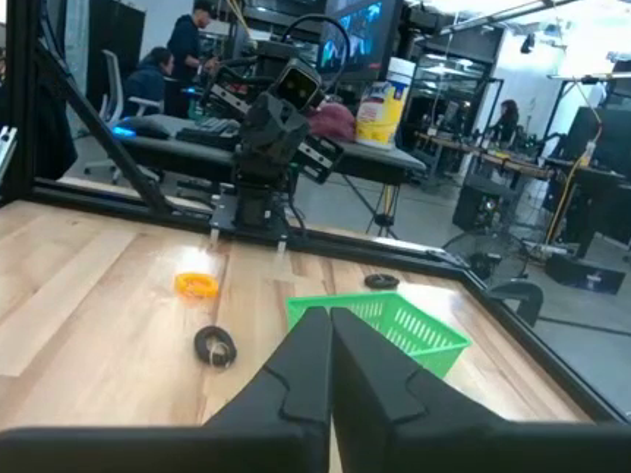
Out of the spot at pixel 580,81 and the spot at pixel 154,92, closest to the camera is the spot at pixel 154,92.
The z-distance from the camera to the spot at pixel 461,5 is 5.24 m.
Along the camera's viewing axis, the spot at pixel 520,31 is 5.26 m out.
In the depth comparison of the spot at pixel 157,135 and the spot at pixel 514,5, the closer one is the spot at pixel 157,135.
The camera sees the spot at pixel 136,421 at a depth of 0.33 m.
